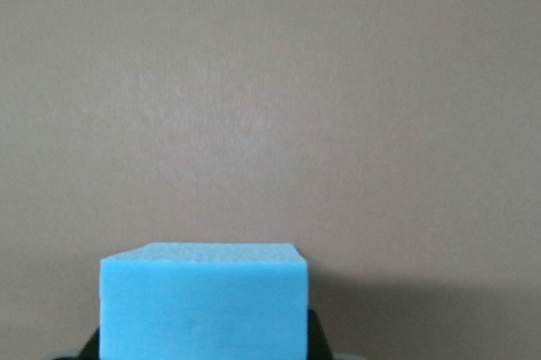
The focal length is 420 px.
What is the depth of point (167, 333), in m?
0.114
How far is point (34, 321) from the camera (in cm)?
18.2
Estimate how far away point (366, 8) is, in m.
0.181
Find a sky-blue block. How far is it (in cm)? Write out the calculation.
Location: (203, 320)
Opposite edges: (101, 338), (306, 338)
Size in pixels = 306 - 101 = 205 px
True size ≈ 5.6 cm
Depth = focal length * true size / size in pixels = 420 * 5.6 / 205 = 11.5 cm
